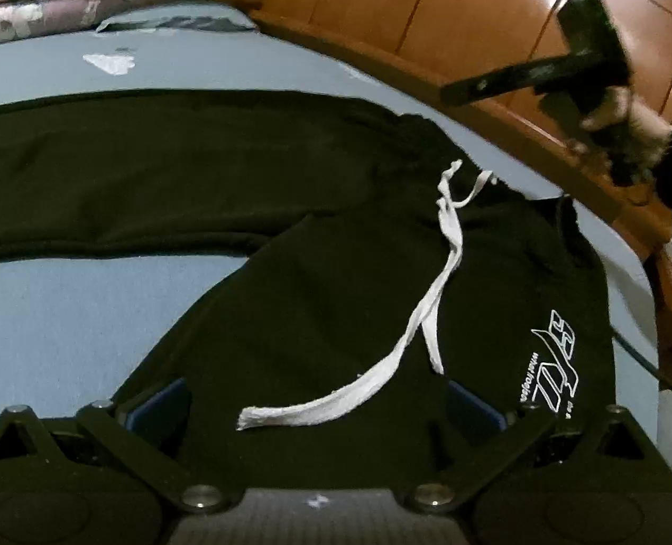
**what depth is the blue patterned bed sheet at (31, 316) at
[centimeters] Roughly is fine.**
About 14 cm from the camera.

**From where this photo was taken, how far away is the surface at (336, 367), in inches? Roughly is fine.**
Looks like 7 in.

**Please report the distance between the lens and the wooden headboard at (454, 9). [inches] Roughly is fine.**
It's roughly 25 in from the lens.

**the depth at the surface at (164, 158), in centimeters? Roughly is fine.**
It's about 26 cm away.

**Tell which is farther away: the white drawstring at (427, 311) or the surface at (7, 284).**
The white drawstring at (427, 311).

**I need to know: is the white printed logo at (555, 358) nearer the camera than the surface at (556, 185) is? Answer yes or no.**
yes

